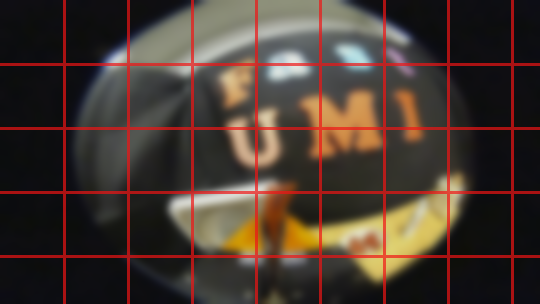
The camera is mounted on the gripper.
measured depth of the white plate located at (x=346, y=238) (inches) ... 15.0
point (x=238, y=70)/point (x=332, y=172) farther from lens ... point (x=238, y=70)
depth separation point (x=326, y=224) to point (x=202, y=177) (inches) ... 11.2
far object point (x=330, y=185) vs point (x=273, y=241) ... point (x=330, y=185)
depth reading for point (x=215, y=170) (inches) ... 33.0
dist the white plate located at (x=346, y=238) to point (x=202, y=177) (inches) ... 38.5
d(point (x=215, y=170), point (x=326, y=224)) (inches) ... 30.6
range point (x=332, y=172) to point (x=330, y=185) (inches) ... 2.9
